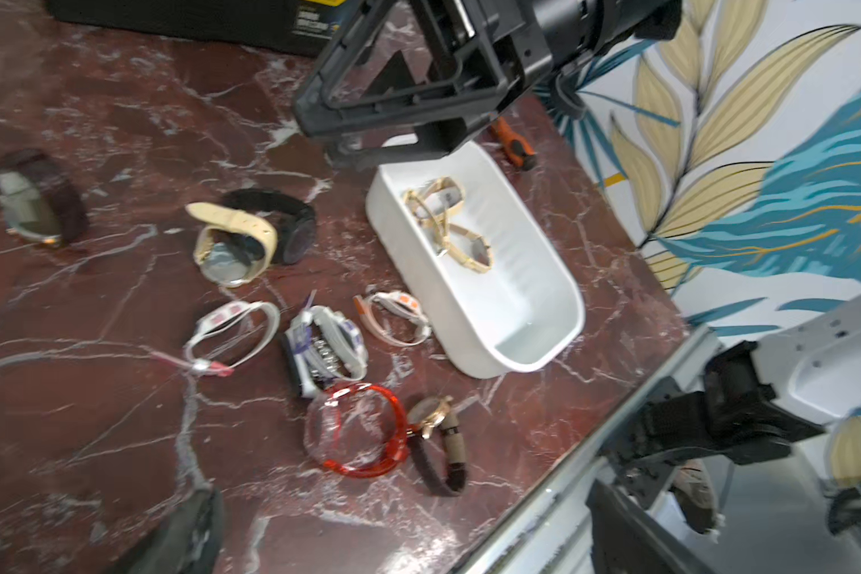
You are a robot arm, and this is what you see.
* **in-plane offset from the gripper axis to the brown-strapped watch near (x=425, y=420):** 0.017 m right; 0.130 m down
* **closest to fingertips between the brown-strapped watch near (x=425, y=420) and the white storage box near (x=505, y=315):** brown-strapped watch
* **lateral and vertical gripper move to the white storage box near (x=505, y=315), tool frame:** 0.114 m right; 0.133 m down
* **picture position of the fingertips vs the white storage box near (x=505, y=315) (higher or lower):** lower
